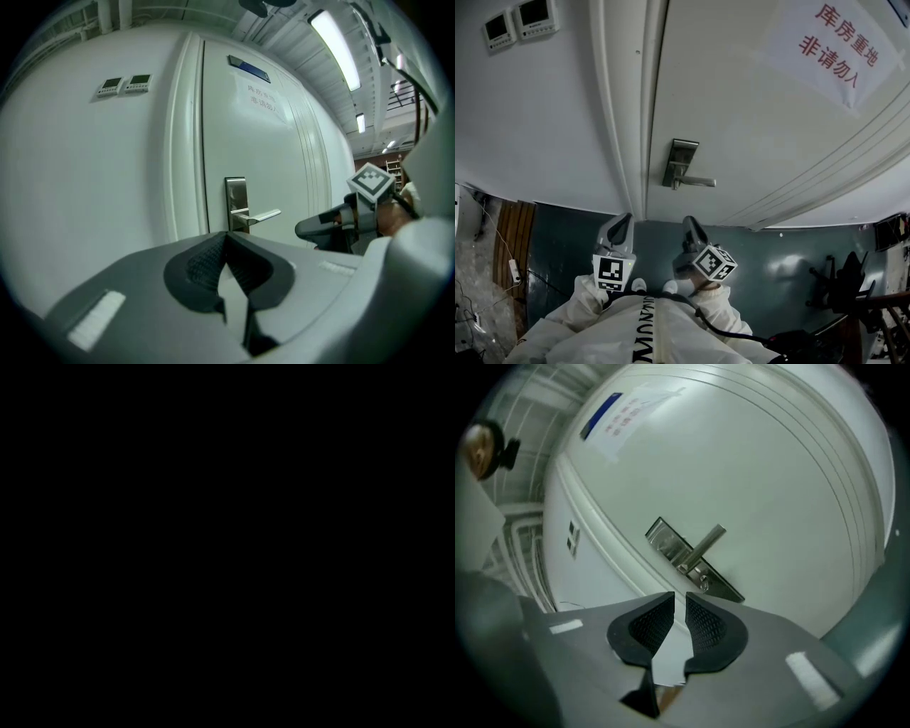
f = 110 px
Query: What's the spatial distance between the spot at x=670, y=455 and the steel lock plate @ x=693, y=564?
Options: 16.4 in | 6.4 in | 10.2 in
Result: 10.2 in
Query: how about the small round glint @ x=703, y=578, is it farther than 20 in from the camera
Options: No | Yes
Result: No
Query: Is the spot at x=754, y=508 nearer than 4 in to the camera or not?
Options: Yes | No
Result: No
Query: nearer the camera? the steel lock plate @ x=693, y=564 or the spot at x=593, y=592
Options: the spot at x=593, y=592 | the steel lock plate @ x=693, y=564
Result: the steel lock plate @ x=693, y=564
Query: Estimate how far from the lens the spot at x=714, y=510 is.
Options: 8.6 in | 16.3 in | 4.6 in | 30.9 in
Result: 8.6 in
